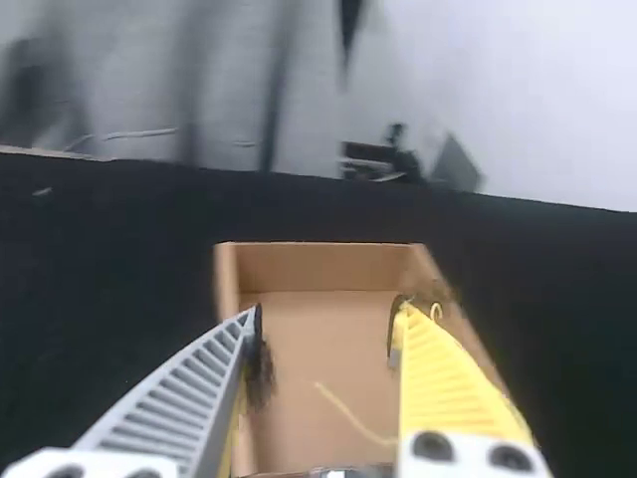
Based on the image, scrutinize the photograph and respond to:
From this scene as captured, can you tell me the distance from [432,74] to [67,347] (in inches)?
66.14

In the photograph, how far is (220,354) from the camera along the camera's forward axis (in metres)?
0.107

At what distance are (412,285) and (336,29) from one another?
0.417 metres

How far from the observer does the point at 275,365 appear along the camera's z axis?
1.015ft

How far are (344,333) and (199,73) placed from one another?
0.445 meters

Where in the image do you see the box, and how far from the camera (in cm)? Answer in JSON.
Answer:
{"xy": [318, 246], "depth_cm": 35.0}

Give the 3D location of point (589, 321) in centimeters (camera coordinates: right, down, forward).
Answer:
(24.5, 7.7, 39.6)

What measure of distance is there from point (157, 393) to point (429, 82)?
1813 millimetres

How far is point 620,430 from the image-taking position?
1.043 feet

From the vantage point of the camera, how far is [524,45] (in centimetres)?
123.8

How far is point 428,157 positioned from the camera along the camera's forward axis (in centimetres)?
182.1

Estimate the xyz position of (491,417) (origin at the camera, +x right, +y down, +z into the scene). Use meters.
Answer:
(0.034, 0.034, 0.084)

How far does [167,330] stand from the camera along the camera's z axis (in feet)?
1.032

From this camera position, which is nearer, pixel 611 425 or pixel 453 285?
pixel 611 425

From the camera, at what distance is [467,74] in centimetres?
150.0

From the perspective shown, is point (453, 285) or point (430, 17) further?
point (430, 17)

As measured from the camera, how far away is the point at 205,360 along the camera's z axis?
0.103 m

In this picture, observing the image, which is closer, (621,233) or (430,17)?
(621,233)
